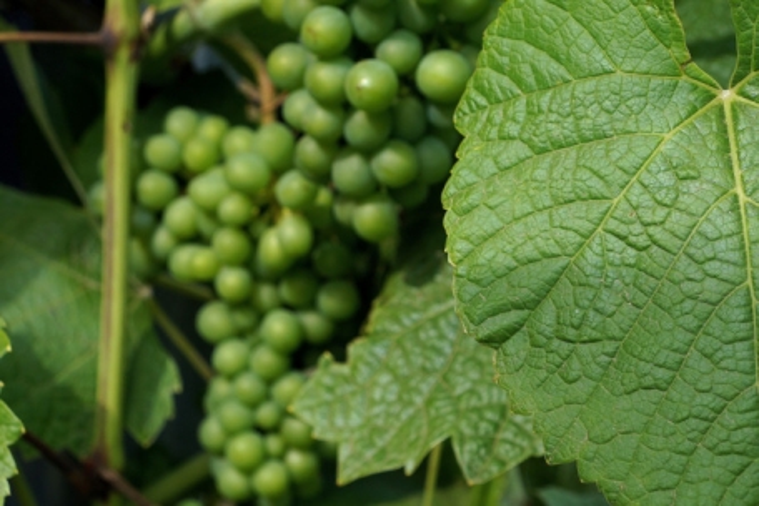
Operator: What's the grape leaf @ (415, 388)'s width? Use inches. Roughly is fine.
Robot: 2 inches
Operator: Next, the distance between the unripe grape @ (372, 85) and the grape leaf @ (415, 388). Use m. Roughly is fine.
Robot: 0.07 metres
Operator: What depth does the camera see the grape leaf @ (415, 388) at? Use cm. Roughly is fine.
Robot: 30 centimetres
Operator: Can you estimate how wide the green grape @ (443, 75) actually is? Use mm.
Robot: 11 millimetres
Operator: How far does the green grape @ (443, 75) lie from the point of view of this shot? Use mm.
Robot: 278 millimetres
